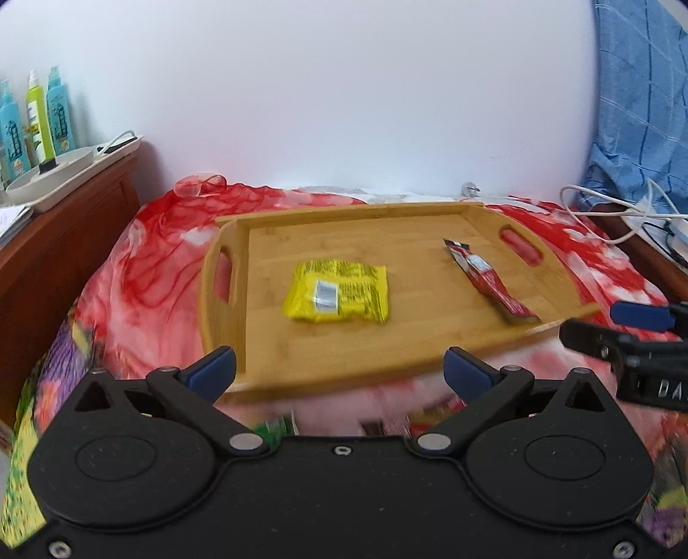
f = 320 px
From the viewpoint of this photo, the red snack bar wrapper seen at x=488, y=282 is 281 millimetres away.
Taking depth into account, the bamboo tray seen at x=267, y=241 and point x=207, y=83 are 354 millimetres apart.
The camera is separated from the yellow snack packet seen at x=338, y=292 by 266 millimetres.
The camera's distance to point x=288, y=392 comes out to 200 millimetres.
In camera coordinates, the bamboo tray seen at x=267, y=241 has a depth of 367 millimetres.
